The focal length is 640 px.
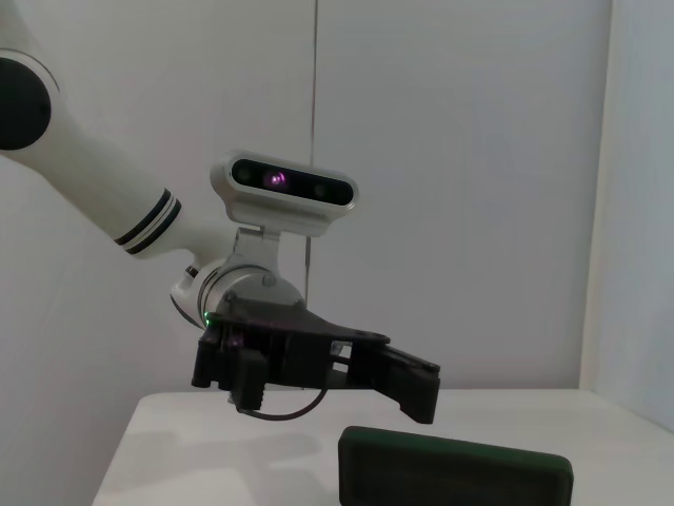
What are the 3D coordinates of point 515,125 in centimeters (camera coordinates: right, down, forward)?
(19.6, -14.7, 73.4)

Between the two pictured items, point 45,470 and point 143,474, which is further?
point 45,470

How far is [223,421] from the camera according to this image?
644 millimetres

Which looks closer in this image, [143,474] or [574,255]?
[143,474]

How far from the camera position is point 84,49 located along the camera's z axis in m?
0.635

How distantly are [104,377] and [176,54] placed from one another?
1.138ft

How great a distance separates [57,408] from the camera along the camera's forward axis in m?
0.679

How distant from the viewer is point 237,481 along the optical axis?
20.80 inches

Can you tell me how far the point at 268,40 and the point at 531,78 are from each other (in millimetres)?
299

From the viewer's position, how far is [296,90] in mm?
678

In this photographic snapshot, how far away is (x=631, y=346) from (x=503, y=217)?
0.195 metres

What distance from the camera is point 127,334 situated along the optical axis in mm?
683

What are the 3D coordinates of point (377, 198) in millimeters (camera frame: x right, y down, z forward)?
(38, -63, 714)

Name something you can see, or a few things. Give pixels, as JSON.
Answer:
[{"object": "green glasses case", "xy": [455, 478]}]

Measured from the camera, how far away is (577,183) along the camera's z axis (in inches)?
29.88

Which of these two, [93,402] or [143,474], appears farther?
[93,402]

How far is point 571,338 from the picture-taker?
2.560 feet

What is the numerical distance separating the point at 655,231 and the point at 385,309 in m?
0.296
